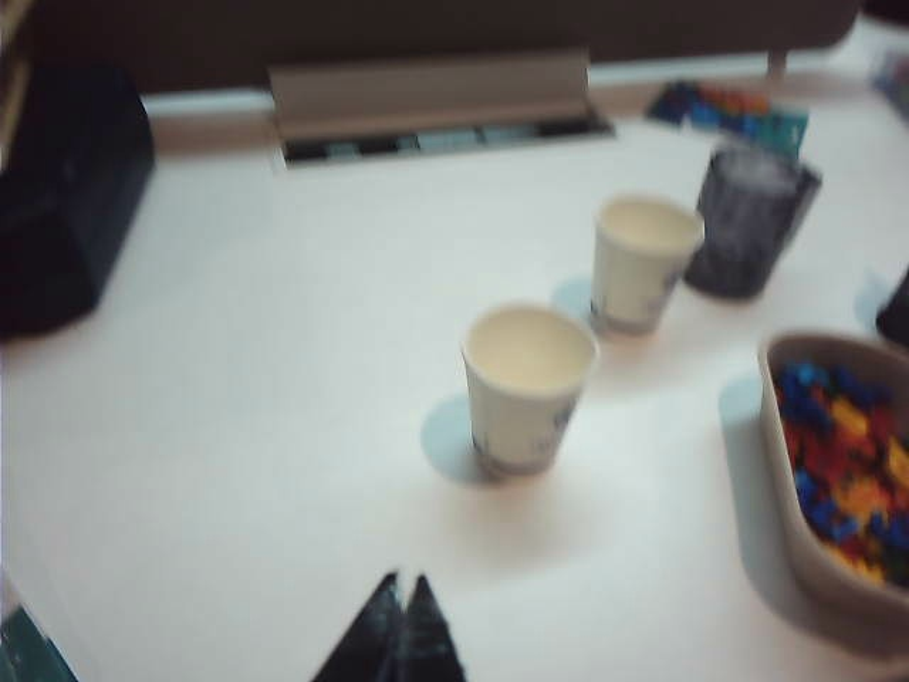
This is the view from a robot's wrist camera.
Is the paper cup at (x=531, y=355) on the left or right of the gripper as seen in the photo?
The paper cup at (x=531, y=355) is positioned to the gripper's right.
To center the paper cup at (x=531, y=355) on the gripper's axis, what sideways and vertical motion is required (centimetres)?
The in-plane displacement from the gripper axis to the paper cup at (x=531, y=355) amounts to 4.6 centimetres to the right and 11.8 centimetres down.
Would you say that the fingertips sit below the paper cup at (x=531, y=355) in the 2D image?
Yes.
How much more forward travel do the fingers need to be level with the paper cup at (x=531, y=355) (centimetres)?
Moving straight along its axis, the tool tip reaches the level of the paper cup at (x=531, y=355) after 27.5 centimetres.
